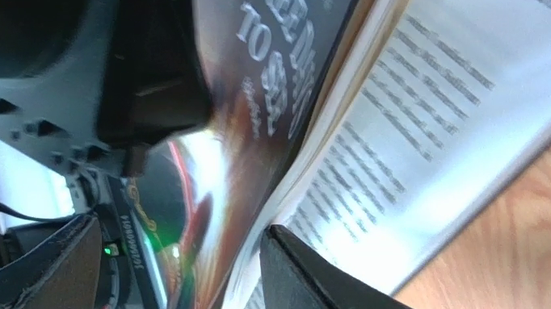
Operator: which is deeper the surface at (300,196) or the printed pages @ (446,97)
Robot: That's the surface at (300,196).
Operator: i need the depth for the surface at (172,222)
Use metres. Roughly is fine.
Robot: Estimated at 0.27 metres.
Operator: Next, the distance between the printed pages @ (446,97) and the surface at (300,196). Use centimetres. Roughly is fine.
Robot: 7 centimetres or so.
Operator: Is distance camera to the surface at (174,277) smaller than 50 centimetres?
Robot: yep
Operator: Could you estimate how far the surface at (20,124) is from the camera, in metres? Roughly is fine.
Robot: I'd estimate 0.14 metres.
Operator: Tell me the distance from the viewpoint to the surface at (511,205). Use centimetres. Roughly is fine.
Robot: Roughly 15 centimetres from the viewpoint.
